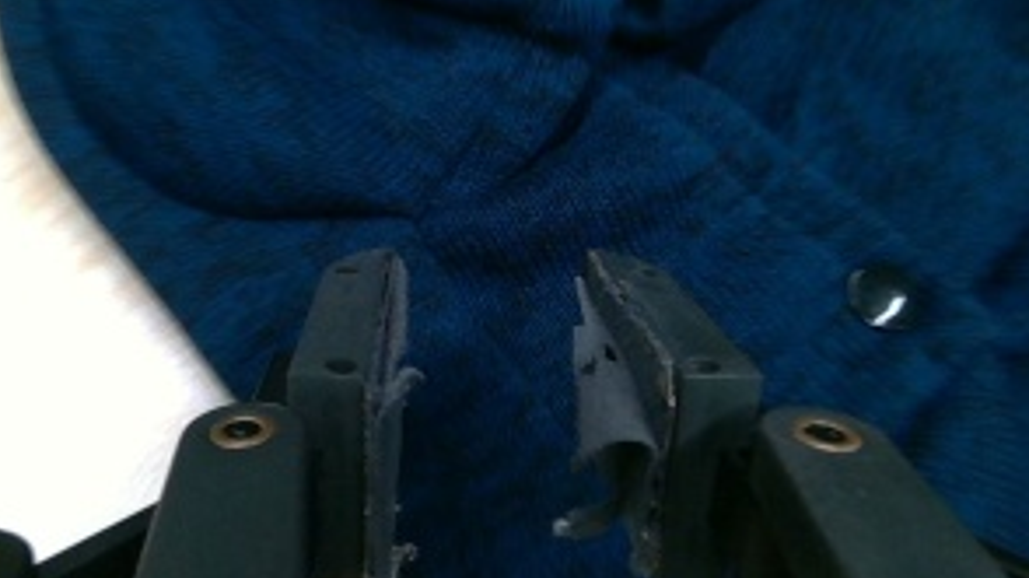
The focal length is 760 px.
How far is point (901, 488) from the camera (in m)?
0.061
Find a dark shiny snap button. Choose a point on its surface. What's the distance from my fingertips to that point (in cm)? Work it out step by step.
Where the fingertips would meet: at (492, 327), depth ≈ 11.4 cm
Dark shiny snap button: at (887, 292), depth ≈ 13.0 cm
Ahead = object depth - fingertip depth = 13.0 - 11.4 = 1.6 cm
Right of the fingertips ≈ 6.9 cm
Down from the fingertips ≈ -0.5 cm
Distance = sqrt(ahead^2 + right^2 + down^2) = sqrt(1.6^2 + 6.9^2 + (-0.5)^2) = 7.1 cm
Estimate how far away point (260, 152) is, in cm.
13.6
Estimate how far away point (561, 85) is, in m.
0.140
